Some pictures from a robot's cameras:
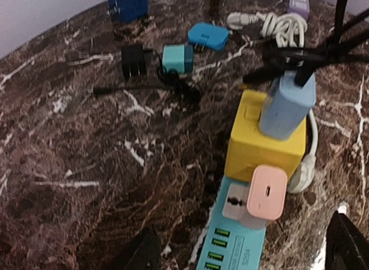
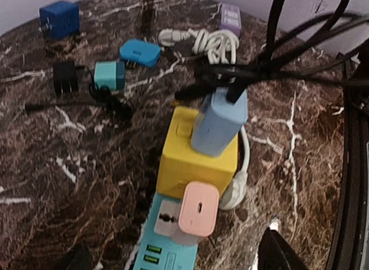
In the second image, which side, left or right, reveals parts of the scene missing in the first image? Right.
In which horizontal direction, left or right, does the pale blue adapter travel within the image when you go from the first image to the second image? Left.
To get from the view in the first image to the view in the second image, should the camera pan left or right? Right.
